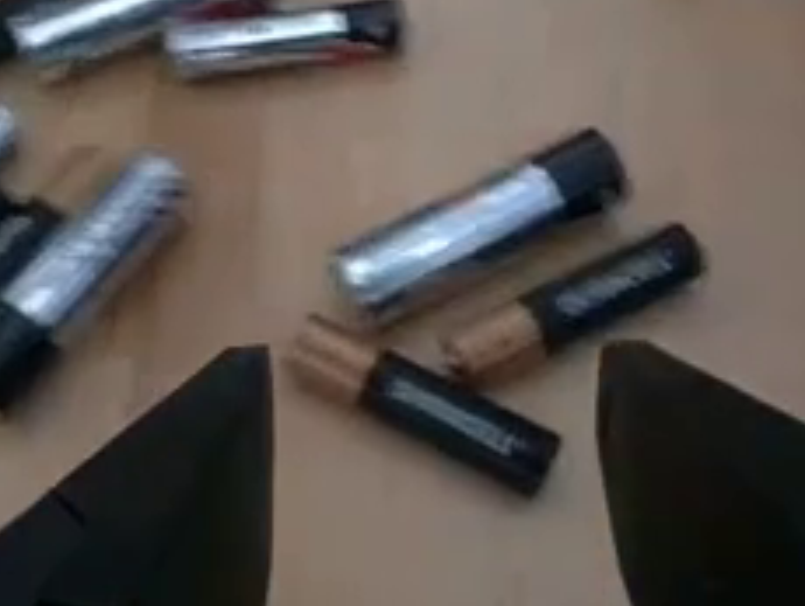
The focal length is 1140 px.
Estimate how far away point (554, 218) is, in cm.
18.2
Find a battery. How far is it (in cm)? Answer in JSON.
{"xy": [404, 264], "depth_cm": 17.7}
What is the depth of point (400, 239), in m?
0.179
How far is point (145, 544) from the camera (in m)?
0.067
